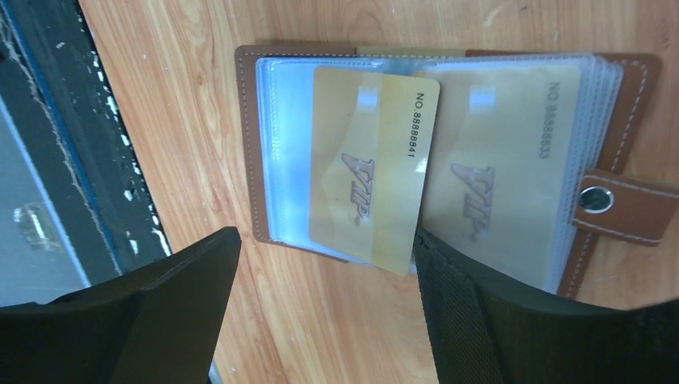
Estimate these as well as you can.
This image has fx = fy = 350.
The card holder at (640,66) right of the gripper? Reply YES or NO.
YES
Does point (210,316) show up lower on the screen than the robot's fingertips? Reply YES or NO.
YES.
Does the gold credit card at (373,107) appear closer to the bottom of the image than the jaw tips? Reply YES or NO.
NO.
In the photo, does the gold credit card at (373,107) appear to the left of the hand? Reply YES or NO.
NO
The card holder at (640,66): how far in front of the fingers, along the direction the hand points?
Looks like 2.0 centimeters.
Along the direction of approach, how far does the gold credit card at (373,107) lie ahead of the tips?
I'd say 3.2 centimeters.
